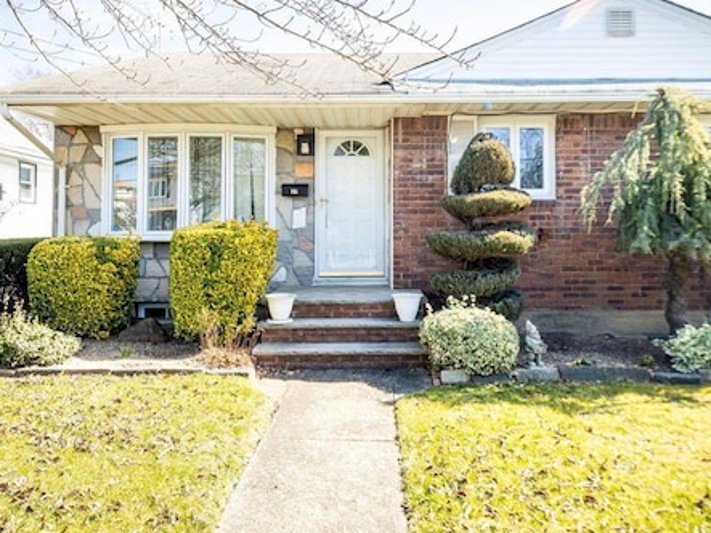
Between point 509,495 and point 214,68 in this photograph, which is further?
point 214,68

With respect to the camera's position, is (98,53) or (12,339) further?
(12,339)

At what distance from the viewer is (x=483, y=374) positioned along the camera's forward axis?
5.04 m

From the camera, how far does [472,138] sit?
6622 millimetres

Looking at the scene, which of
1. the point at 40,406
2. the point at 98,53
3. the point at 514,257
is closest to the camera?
the point at 98,53

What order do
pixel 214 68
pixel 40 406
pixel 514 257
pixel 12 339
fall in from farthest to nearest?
pixel 214 68, pixel 514 257, pixel 12 339, pixel 40 406

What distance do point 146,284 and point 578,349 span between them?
19.8ft

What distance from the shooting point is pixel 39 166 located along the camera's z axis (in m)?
14.5

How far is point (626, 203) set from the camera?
18.7ft

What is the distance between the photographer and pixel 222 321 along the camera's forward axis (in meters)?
5.74

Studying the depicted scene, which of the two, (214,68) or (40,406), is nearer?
(40,406)

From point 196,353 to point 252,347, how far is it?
2.14 ft

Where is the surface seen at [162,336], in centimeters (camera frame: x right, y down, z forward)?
(-255, 92, 658)

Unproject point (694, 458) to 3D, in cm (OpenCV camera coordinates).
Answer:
(223, 126, 330)

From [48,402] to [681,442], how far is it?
5.05m

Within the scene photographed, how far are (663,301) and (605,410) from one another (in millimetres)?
3514

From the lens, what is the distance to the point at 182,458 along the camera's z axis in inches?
130

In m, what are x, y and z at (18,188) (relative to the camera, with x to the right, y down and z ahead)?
(-9.37, -2.17, 13.73)

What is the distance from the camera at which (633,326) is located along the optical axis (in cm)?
689

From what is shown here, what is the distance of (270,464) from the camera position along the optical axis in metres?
3.33

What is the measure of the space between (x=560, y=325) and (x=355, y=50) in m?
5.35

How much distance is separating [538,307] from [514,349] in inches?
80.7

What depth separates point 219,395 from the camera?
14.7 ft
